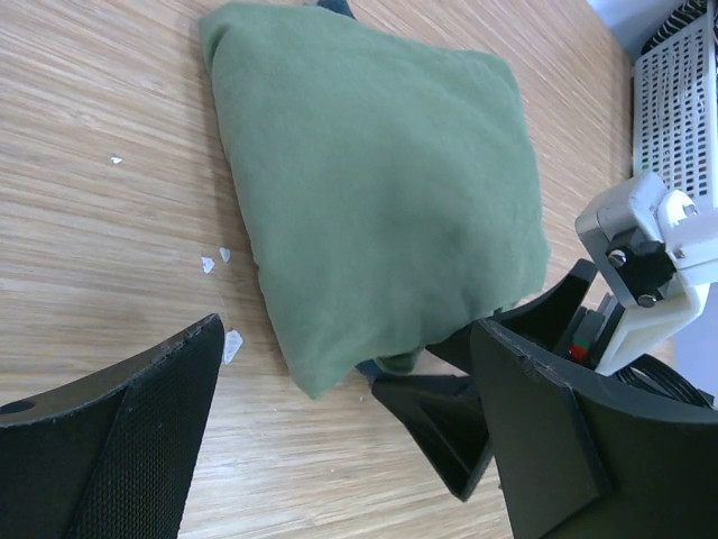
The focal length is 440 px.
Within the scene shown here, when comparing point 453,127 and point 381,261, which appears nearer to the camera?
point 381,261

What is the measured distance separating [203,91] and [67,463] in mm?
195

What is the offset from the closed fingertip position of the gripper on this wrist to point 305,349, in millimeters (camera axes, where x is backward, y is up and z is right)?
(-64, -19, -23)

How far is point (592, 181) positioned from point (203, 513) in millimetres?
538

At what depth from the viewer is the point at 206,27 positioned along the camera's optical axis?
0.215 m

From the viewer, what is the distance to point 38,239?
16.8 cm

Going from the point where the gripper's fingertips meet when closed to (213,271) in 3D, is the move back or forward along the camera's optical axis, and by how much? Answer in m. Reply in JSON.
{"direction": "forward", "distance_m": 0.064}

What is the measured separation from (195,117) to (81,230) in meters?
0.077

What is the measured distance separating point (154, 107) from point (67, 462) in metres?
0.178

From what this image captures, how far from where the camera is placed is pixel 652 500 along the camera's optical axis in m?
0.063

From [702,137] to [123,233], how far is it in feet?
2.149

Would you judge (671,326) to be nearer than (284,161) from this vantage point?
Yes

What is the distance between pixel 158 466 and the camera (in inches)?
3.84

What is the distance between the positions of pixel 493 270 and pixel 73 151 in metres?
0.245

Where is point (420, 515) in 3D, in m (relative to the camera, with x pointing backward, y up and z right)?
(-0.292, -0.163, 0.040)

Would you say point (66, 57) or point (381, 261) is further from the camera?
point (381, 261)

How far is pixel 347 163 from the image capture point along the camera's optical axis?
236 mm

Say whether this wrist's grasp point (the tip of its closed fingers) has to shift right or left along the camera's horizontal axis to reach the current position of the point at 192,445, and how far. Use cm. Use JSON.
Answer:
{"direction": "left", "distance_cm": 4.2}

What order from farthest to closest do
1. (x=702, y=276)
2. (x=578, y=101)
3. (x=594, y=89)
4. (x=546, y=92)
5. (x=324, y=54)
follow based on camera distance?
(x=594, y=89) > (x=578, y=101) > (x=546, y=92) > (x=324, y=54) > (x=702, y=276)

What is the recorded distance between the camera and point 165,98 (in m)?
0.205

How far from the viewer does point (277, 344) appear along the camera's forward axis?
233 mm

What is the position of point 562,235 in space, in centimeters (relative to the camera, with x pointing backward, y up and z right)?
(-46.8, 3.9, 21.6)

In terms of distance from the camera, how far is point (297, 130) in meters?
0.221

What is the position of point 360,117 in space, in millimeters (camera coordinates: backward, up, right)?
(-242, 85, 0)

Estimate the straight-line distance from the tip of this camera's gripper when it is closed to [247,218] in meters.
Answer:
0.093

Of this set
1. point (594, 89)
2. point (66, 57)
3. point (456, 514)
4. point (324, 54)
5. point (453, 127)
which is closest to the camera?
point (66, 57)

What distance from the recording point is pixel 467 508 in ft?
1.068
